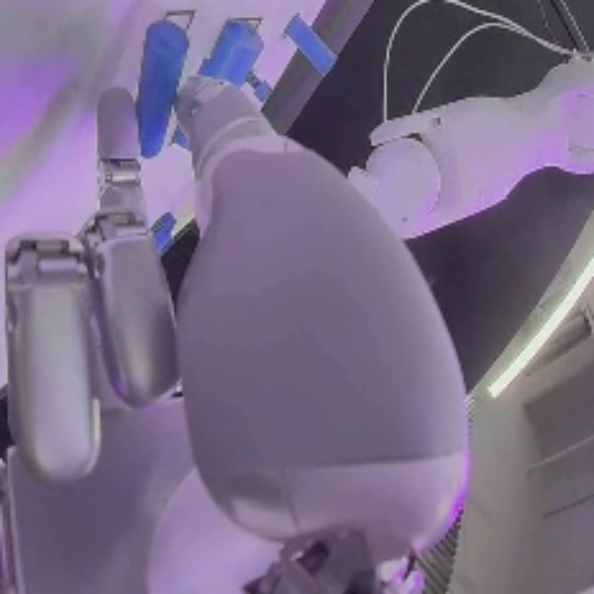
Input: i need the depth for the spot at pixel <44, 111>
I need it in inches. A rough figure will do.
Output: 3 inches
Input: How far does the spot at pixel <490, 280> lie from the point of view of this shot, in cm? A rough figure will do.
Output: 106 centimetres
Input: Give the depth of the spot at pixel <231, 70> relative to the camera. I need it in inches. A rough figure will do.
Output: 6 inches
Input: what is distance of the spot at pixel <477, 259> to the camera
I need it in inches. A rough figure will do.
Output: 41 inches
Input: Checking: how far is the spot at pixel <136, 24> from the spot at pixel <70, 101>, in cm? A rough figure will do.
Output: 4 centimetres
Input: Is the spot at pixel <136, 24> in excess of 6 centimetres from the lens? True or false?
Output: true
